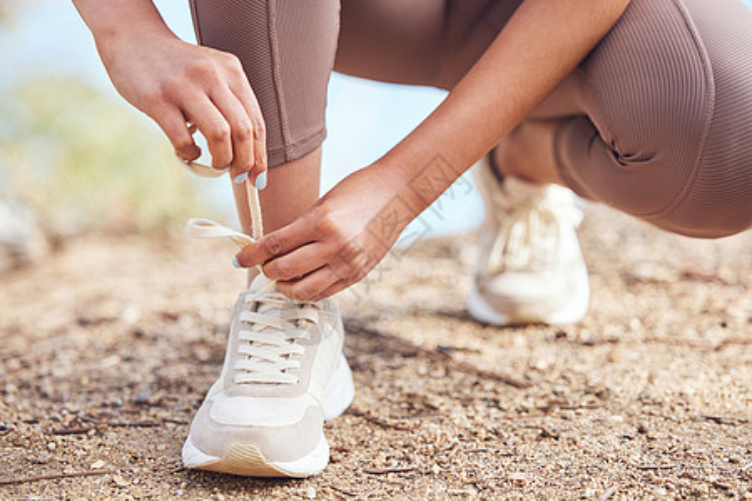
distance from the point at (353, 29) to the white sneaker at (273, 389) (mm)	350
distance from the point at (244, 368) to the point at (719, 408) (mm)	383
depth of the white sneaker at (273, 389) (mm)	818
